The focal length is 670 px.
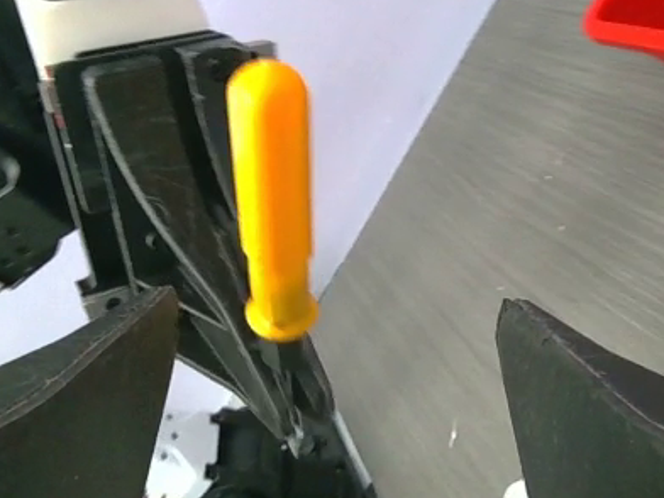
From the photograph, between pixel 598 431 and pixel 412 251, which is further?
pixel 412 251

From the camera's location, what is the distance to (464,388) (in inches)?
21.52

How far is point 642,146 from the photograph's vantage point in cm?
47.4

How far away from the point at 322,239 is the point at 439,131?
221 mm

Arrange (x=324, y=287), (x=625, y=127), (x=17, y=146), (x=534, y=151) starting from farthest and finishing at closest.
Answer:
(x=324, y=287), (x=534, y=151), (x=625, y=127), (x=17, y=146)

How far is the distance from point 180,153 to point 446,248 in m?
0.462

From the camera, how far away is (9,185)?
28.8 cm

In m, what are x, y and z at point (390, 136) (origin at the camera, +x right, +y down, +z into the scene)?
(0.073, -0.140, 0.820)

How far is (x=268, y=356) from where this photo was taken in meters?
0.191

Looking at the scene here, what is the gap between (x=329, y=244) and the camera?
2.822 ft

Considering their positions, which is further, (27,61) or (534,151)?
(534,151)

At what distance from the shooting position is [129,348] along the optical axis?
11.6 centimetres

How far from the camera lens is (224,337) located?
0.677ft

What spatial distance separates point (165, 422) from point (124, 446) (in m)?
0.468

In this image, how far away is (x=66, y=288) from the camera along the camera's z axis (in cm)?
79.7

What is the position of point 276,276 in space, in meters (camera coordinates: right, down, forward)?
(-0.013, 0.007, 0.162)

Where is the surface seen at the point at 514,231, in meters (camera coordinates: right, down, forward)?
(0.155, -0.015, 0.562)

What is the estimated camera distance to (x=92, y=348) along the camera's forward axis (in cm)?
10.4

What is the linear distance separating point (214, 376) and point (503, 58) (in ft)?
1.798

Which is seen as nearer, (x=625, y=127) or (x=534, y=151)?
(x=625, y=127)

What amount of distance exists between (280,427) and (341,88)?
0.635 meters

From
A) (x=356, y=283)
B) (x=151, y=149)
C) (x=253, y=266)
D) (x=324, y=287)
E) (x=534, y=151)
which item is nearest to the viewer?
(x=253, y=266)

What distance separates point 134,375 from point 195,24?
0.147m
